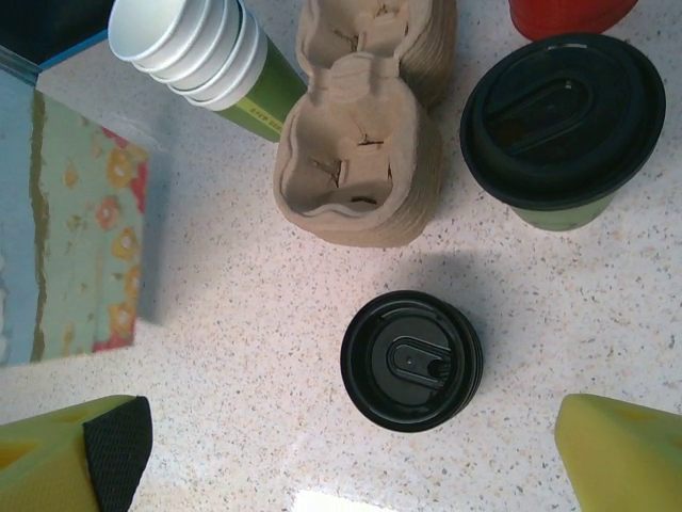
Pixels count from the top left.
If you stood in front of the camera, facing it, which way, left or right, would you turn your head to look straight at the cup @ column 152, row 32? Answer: right
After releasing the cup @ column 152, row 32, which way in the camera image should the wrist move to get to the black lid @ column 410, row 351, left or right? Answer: right
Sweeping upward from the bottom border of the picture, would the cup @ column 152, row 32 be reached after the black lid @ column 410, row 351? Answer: yes
